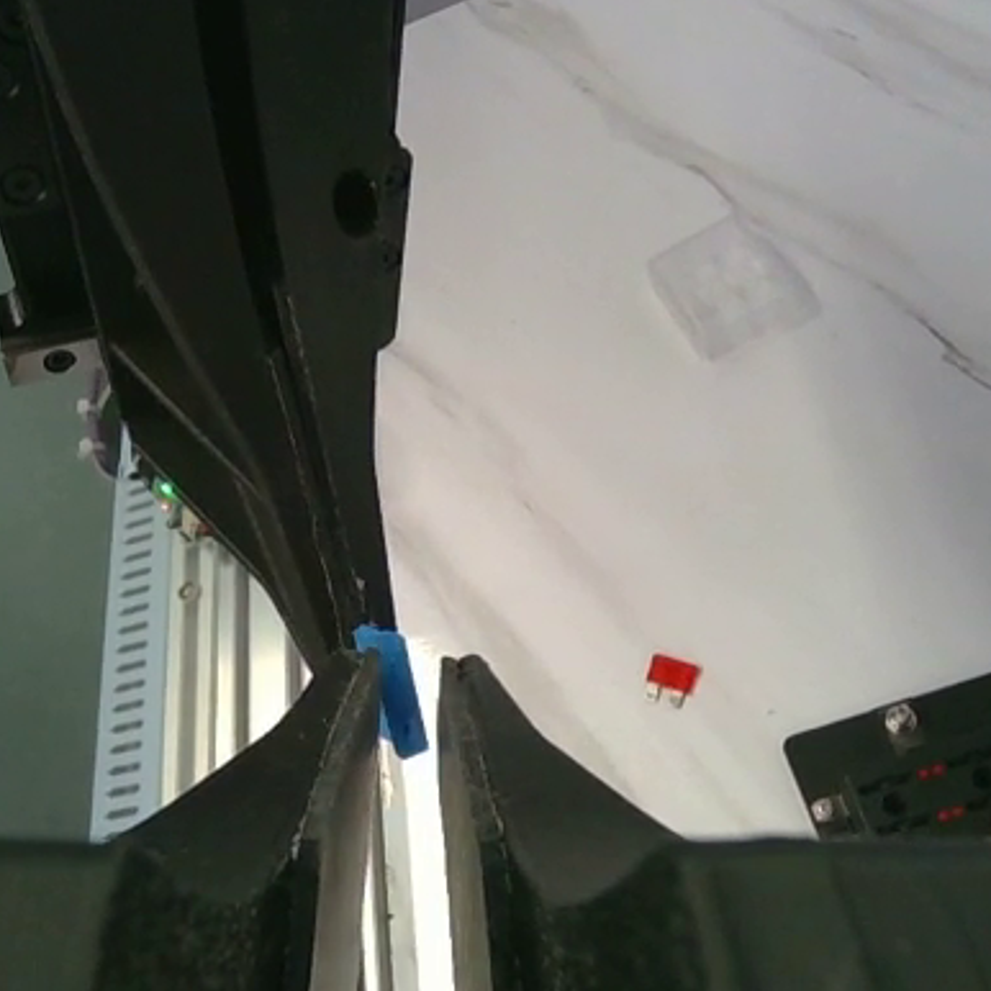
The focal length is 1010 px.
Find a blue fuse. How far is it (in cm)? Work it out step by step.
Position in the image: (399, 722)
Opposite edges: (376, 628), (412, 757)
Span in pixels = √((412 - 376)² + (757 - 628)²) = 134 px
True span ≈ 2.0 cm
Depth = focal length × true span / span in pixels = 1010 × 2.0 / 134 = 15.1 cm
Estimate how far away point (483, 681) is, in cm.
12.6
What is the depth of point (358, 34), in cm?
13.7
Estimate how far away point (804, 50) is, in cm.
54.5
